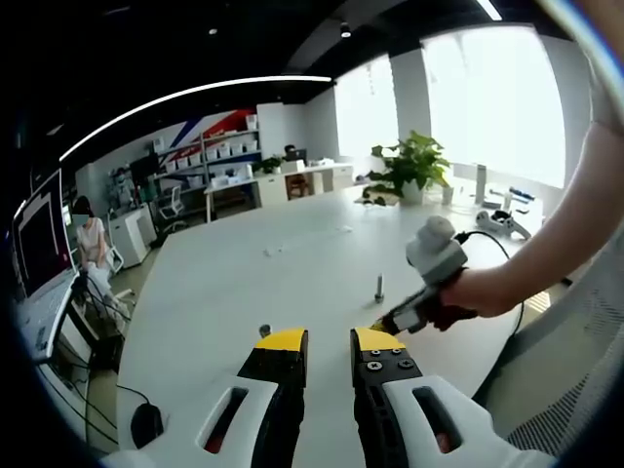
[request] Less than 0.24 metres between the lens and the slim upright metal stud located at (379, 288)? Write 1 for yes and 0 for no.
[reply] 0
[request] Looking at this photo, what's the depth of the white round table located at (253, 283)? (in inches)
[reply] 18.6 inches
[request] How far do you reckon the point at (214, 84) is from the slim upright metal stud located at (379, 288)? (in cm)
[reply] 446.4 centimetres
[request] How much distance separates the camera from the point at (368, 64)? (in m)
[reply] 2.777 metres
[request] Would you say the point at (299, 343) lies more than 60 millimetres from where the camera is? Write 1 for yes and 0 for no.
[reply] 1
